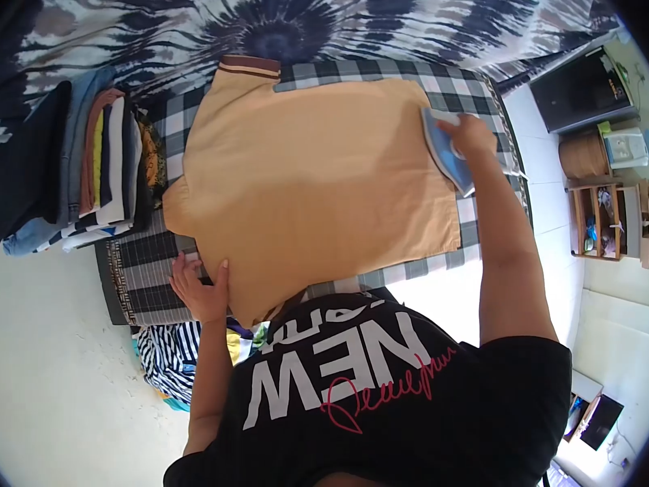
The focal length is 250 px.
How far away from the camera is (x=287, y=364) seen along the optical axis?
0.264 meters

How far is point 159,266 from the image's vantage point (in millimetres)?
440

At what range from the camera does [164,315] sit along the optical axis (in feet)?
1.462

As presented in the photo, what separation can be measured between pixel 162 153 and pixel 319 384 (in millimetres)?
515

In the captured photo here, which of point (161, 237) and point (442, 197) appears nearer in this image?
point (161, 237)

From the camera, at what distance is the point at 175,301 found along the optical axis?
0.447m

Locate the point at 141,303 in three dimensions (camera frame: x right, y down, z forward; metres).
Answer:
(-0.410, 0.134, 0.438)

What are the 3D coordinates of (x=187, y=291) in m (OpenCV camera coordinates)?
(-0.253, 0.088, 0.407)

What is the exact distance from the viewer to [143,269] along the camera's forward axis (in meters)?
0.437

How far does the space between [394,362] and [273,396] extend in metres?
0.133

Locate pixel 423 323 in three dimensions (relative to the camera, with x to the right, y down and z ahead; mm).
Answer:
(114, 91, 260)

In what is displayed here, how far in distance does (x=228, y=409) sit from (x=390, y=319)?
0.229 m

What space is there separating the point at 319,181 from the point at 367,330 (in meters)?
0.296

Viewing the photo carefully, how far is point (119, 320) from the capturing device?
430 millimetres

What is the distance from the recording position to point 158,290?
0.442m

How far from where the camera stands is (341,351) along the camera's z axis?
25.8cm

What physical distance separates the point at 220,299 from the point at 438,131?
55.2 centimetres

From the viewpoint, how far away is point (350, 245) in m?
0.472

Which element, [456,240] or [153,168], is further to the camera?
[456,240]

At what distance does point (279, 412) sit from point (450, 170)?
51.2cm
